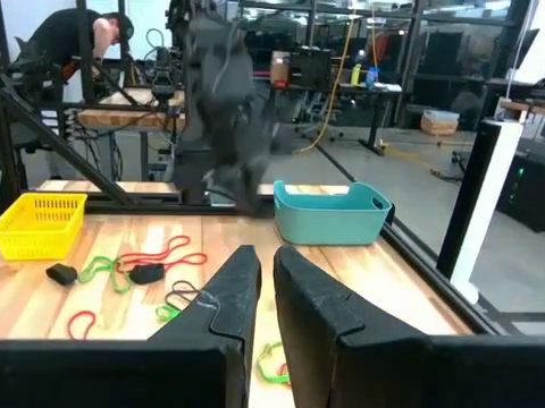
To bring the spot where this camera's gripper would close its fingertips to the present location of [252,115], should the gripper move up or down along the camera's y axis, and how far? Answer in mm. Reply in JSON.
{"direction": "up", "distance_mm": 132}

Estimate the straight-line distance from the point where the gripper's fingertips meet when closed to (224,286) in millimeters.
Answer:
34

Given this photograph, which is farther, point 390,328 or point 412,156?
point 412,156

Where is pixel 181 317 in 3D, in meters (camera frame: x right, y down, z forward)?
(-0.016, 0.020, 0.064)

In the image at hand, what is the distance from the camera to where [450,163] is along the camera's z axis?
343.3 centimetres

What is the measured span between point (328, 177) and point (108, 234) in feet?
7.64

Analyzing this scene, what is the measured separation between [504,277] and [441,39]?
2.42 metres

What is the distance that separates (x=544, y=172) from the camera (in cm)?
237.1

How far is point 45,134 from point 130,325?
34.5cm

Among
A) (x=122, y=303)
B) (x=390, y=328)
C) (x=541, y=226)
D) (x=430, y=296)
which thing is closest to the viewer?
(x=390, y=328)

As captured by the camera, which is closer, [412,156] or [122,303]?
[122,303]

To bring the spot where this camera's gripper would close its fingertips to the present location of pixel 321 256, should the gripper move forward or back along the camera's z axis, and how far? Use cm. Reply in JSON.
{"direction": "forward", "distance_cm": 48.3}

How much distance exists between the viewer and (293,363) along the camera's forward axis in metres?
0.09

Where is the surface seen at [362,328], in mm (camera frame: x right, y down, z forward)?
(15, 21, 64)

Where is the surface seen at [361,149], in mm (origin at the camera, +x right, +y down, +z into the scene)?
(842, -530, 3647)

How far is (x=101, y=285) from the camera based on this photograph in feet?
1.54

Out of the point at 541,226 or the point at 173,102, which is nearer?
the point at 173,102

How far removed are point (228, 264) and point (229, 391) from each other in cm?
5.5

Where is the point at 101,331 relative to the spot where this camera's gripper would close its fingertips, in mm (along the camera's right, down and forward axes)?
(-192, 127, 291)

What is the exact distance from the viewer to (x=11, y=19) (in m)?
2.17

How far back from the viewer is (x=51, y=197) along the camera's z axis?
56.6 cm

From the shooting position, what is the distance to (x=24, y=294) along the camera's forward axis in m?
0.44

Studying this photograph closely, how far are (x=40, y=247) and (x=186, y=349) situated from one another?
0.55 meters

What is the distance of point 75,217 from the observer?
0.52 metres

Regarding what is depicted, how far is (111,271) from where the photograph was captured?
494 millimetres

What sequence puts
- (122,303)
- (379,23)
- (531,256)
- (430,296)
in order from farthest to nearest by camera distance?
(379,23) > (531,256) > (430,296) > (122,303)

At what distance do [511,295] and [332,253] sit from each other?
1.59m
